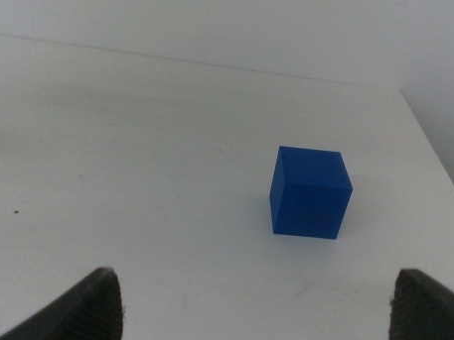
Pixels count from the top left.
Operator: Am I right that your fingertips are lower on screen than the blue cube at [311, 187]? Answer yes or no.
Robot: Yes.
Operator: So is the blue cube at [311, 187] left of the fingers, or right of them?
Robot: Right.
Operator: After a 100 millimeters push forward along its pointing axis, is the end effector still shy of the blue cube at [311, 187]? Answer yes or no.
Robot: Yes.
